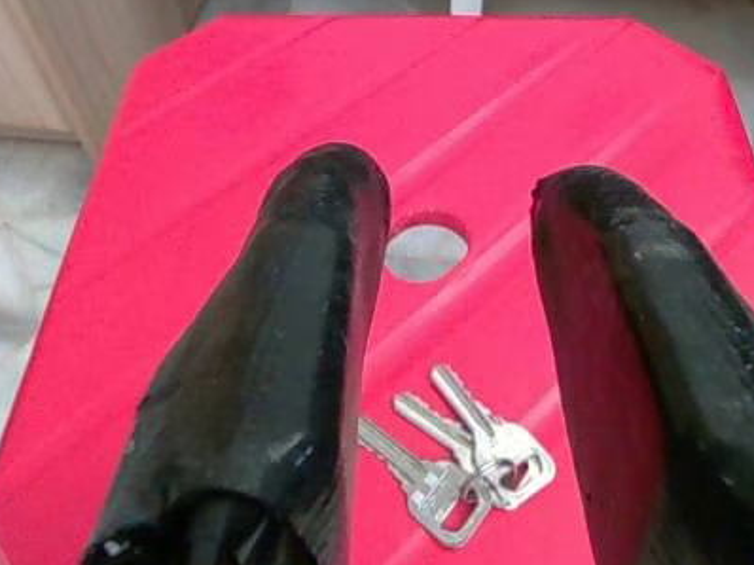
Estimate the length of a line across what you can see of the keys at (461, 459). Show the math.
Physical size ≈ 4.0 cm
Opposite edges: (413, 395), (498, 508)
Size in the image = √((498 - 413)² + (508 - 395)²) = 141 px
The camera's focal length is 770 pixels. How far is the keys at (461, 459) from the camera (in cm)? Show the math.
Distance from the camera = focal length · physical size / size in the image = 770 · 4.0 / 141 = 21.8 cm
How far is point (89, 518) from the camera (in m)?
0.215
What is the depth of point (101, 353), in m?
0.247
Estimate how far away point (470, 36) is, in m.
0.342
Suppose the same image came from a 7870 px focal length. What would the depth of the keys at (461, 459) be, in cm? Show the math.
Distance from the camera = focal length · physical size / size in the image = 7870 · 4.0 / 141 = 223.3 cm
